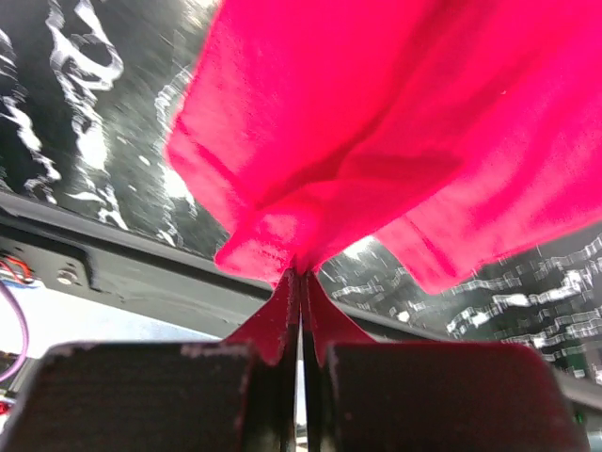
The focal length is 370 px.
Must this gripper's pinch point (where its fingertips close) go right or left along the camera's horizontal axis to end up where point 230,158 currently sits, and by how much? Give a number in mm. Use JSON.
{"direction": "left", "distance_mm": 31}

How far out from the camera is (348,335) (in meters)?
0.083

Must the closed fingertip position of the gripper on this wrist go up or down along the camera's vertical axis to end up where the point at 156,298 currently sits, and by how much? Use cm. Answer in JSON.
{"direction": "down", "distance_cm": 4.4}

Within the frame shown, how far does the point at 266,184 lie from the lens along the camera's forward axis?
16.0cm

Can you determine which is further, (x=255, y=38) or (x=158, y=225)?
(x=158, y=225)

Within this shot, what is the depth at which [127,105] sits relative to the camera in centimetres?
17.1

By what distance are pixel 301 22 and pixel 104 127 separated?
0.120 metres

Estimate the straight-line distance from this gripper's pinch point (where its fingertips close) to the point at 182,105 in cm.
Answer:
9.1

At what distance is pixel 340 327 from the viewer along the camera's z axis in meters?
0.088

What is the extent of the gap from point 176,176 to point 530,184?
0.577ft

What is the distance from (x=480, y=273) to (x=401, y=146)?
13.2 cm

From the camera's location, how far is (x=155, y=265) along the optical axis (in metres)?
0.297

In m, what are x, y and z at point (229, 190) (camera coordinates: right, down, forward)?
(-0.035, -0.018, 0.173)

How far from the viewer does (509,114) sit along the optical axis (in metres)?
0.133

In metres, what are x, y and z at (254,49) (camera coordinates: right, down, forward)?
(-0.018, -0.065, 0.131)

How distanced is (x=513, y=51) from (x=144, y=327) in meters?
0.428

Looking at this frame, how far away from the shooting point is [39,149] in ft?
0.676

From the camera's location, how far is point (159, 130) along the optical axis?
0.180 m

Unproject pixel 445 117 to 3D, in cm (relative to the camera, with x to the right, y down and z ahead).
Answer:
(5.2, -4.2, 13.6)

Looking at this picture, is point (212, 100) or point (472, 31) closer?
point (472, 31)

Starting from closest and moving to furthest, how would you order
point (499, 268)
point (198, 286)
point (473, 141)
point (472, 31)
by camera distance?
1. point (472, 31)
2. point (473, 141)
3. point (499, 268)
4. point (198, 286)

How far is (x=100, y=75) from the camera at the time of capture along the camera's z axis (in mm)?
160

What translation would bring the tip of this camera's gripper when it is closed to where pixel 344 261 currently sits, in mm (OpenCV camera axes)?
(29, 2, 99)

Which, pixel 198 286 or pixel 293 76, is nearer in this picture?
pixel 293 76

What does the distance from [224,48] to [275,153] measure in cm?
4.3

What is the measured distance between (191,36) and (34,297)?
38.7 centimetres

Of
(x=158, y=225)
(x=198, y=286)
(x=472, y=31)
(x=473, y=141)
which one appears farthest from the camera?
(x=198, y=286)
